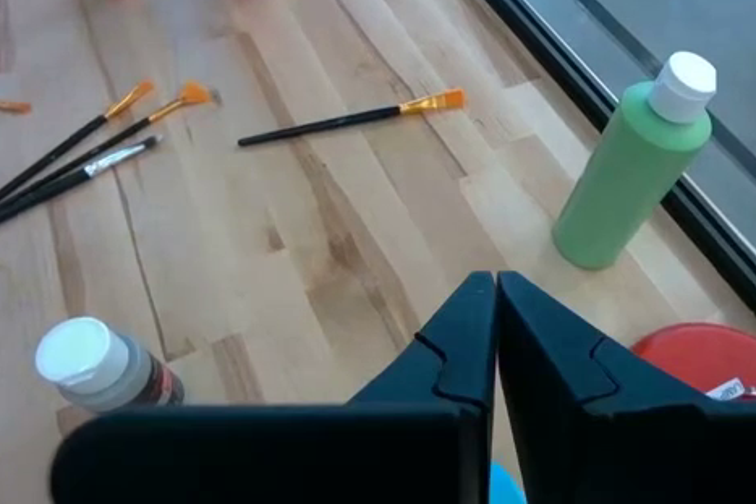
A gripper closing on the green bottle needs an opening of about 1.8 inches.
